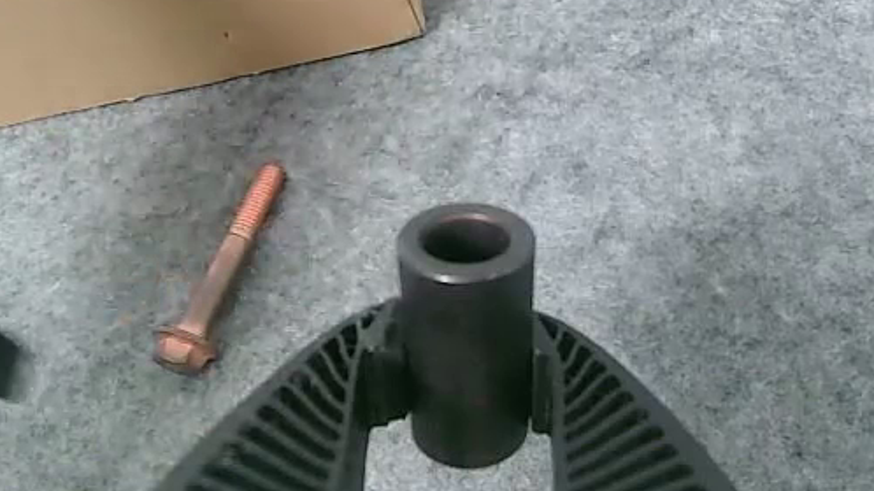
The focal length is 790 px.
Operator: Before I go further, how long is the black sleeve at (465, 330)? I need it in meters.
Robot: 0.043m
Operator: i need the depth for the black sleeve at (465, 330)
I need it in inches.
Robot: 4.5in
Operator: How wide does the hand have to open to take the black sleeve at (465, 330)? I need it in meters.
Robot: 0.020m
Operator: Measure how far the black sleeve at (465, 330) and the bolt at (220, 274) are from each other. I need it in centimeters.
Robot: 16.9cm
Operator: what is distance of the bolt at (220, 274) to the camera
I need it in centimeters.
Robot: 25.7cm
